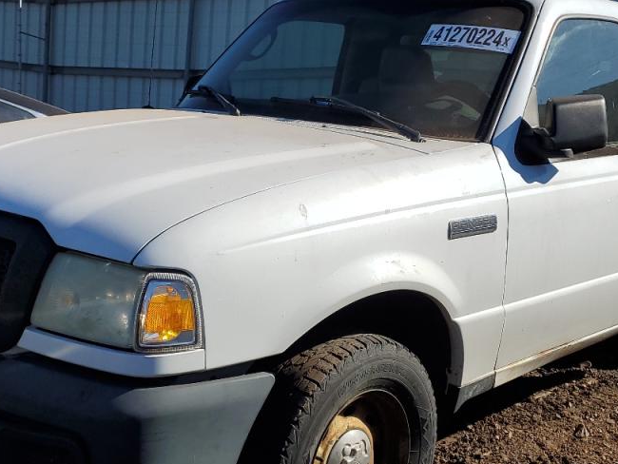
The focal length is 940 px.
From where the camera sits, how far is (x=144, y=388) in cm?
240

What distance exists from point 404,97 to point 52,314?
70.1 inches

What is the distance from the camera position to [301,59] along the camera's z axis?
4.22m

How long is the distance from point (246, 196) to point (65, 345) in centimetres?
65

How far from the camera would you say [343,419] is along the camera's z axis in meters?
2.98

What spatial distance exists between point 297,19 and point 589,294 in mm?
1815

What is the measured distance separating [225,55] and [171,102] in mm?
10623

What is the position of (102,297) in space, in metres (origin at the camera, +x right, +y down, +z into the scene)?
(-0.54, 0.17, 2.46)

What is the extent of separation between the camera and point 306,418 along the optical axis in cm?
266

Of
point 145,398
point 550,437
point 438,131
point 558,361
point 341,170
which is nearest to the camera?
point 145,398

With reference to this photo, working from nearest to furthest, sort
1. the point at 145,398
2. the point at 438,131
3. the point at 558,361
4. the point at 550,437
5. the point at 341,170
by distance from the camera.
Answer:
the point at 145,398
the point at 341,170
the point at 438,131
the point at 550,437
the point at 558,361

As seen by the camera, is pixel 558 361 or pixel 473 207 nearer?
pixel 473 207

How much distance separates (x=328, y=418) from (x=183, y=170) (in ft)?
2.84

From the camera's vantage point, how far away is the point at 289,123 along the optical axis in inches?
148

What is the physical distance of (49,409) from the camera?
2.40 meters

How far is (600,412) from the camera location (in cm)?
479

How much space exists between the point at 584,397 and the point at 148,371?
3.24m

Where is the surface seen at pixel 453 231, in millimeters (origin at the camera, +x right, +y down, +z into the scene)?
(495, -1, 3193)

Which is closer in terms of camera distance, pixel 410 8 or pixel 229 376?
pixel 229 376

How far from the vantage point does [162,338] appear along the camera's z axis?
243 cm

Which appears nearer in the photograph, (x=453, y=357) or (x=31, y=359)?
(x=31, y=359)

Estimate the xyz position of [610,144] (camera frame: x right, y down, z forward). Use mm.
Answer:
(1338, -389, 4152)

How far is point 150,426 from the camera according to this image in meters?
2.36
